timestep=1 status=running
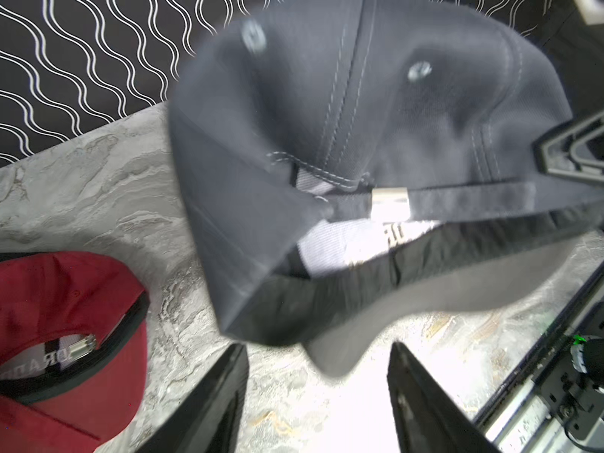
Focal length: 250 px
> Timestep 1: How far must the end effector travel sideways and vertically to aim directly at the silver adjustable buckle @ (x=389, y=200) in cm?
4.0 right / 3.0 up
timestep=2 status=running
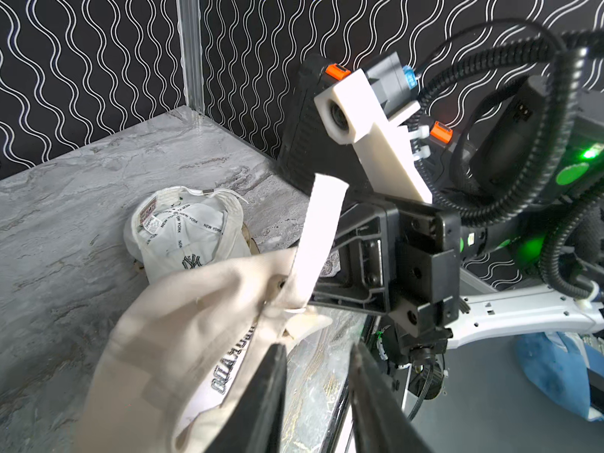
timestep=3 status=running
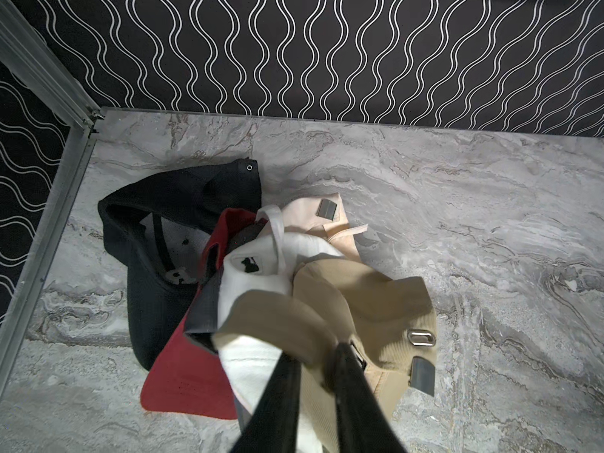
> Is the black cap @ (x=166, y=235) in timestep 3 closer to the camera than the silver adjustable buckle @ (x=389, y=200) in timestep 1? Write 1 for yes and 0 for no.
0
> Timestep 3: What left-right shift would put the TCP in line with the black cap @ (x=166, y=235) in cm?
22.4 left
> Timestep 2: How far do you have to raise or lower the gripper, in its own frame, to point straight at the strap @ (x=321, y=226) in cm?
2.8 up
